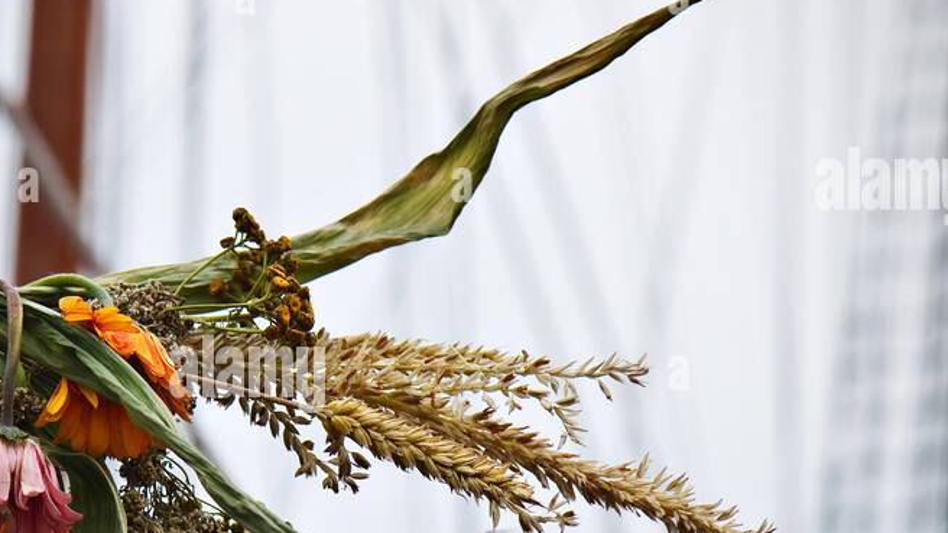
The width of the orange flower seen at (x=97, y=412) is 4.6 cm.
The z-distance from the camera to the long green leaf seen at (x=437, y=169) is 60.9 cm.
